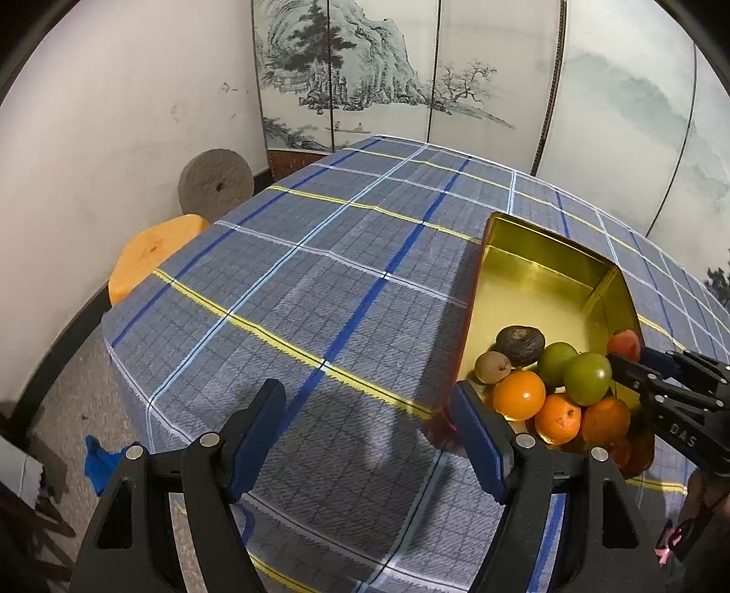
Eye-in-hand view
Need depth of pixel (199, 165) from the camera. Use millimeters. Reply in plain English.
About 1115 millimeters from the camera.
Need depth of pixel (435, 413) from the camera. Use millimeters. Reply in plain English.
About 179 millimeters from the camera.
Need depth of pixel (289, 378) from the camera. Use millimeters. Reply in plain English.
About 195 millimeters from the camera.
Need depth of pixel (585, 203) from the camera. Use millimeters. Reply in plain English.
About 442 millimeters from the camera.
